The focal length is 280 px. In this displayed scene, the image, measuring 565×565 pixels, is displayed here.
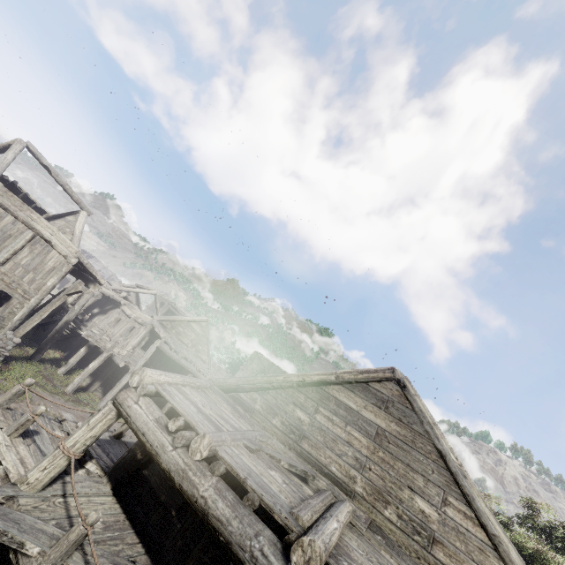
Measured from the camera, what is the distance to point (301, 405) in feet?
24.0

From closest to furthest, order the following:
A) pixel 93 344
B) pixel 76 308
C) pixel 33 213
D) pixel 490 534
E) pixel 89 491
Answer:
pixel 490 534, pixel 89 491, pixel 33 213, pixel 76 308, pixel 93 344

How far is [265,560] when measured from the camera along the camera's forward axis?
371cm

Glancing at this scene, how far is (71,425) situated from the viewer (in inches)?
315

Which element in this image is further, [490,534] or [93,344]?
[93,344]

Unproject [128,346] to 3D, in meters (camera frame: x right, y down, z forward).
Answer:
(-10.86, 4.51, 19.91)

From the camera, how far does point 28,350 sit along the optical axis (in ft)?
55.0

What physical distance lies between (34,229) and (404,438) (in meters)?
18.1

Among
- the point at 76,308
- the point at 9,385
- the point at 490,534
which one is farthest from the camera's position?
the point at 76,308

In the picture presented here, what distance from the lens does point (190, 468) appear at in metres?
4.73

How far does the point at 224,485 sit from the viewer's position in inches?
180

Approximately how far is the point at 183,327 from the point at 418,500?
841 inches

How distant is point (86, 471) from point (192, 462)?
409cm

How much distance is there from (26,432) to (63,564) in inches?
139

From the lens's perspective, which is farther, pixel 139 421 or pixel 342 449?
pixel 342 449

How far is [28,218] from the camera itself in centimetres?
1389

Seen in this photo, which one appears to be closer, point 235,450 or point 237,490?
point 235,450

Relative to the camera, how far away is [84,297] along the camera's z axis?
16.9 meters

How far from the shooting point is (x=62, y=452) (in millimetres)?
5355

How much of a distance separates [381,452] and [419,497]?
0.97m

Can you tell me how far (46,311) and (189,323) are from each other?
37.1 feet

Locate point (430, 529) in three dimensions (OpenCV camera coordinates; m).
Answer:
(2.77, 4.63, 5.30)

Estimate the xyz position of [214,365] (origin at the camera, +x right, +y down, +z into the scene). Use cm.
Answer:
(-990, 1223, 4141)
